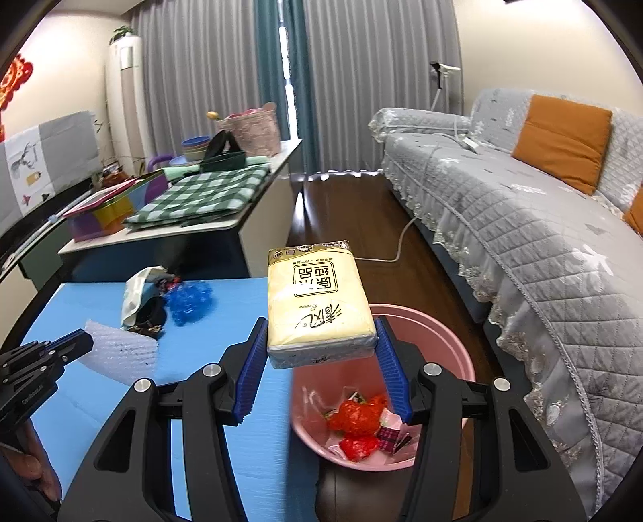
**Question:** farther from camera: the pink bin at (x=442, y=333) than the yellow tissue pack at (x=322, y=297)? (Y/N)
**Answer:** Y

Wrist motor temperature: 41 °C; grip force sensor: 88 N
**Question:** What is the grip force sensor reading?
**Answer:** 88 N

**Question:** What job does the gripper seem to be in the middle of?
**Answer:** Tidying up or moving a packet

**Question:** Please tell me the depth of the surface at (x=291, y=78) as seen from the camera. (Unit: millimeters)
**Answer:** Approximately 1628 mm.

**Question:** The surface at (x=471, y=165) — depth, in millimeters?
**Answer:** 617 mm, roughly.

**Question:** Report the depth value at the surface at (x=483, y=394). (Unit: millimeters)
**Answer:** It's roughly 64 mm from the lens.

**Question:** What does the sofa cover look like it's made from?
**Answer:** It looks like quilted grey fabric with a lacy trim.

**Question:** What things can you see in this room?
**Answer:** There is a gripper holding a yellow packet, a pink tub, a sofa with orange cushions, cluttered tables, grey curtains and a tall white unit in the corner.

